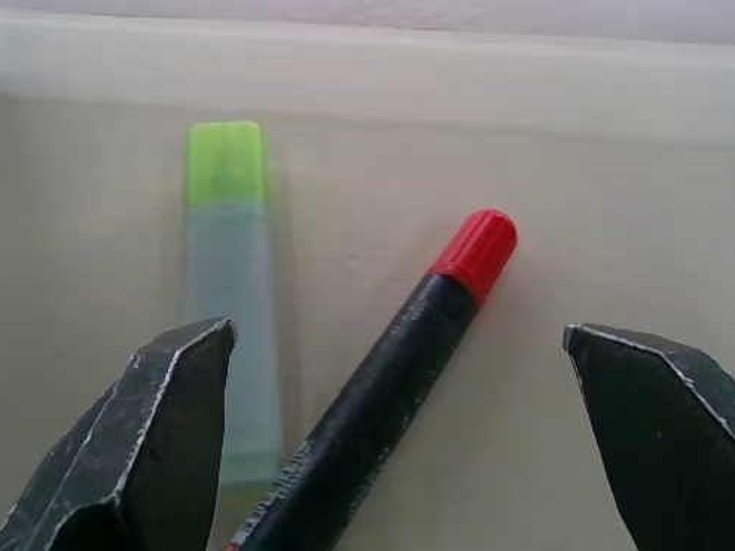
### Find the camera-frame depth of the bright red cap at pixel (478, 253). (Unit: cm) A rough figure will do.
approx. 16 centimeters

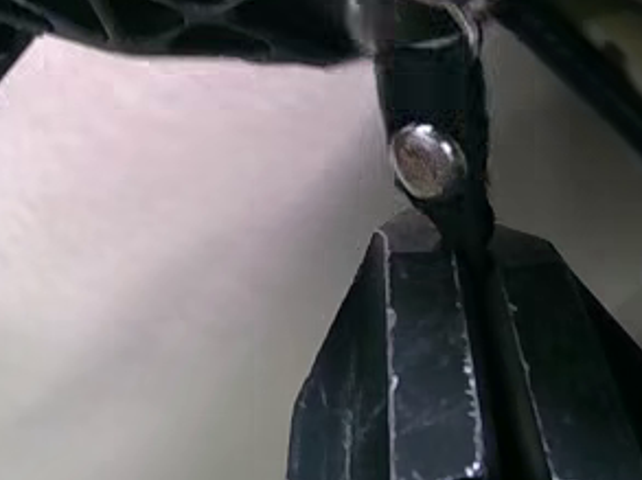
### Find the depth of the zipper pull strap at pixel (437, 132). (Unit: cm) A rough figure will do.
approx. 8 centimeters

